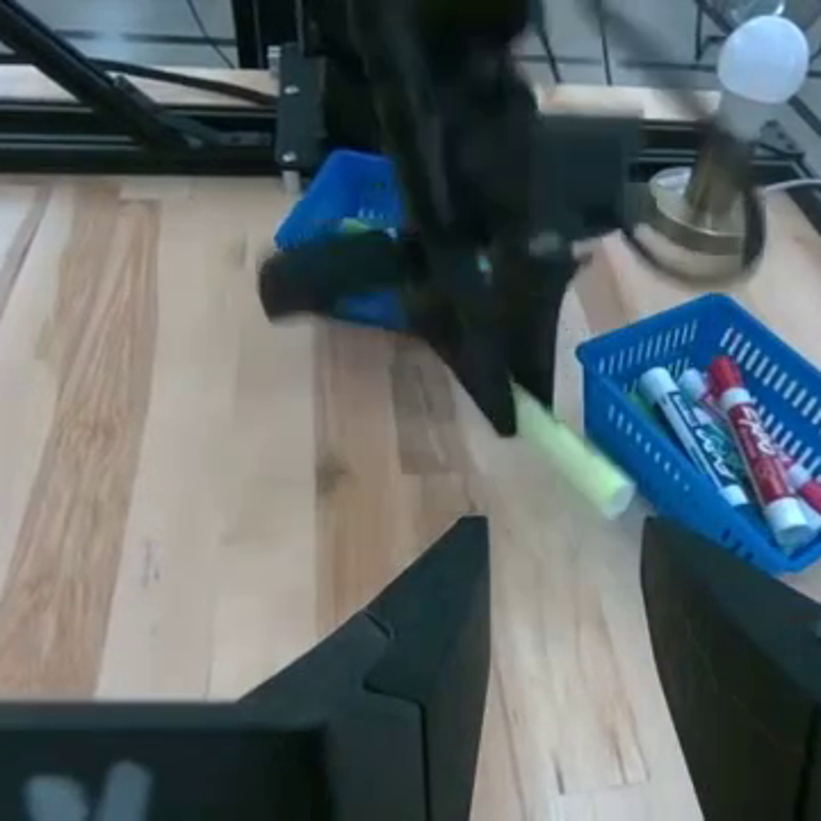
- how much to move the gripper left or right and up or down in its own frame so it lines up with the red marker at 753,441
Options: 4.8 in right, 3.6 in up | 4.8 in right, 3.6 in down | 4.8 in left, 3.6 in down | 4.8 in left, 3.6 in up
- 4.8 in right, 3.6 in down
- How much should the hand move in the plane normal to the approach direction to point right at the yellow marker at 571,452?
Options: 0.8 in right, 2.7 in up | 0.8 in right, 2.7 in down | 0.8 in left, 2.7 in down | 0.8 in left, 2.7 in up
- 0.8 in right, 2.7 in down
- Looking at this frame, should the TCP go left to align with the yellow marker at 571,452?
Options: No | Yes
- No
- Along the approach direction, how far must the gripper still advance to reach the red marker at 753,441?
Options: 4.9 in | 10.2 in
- 10.2 in
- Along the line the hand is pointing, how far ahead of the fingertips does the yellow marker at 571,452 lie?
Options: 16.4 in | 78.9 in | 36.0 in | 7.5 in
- 7.5 in
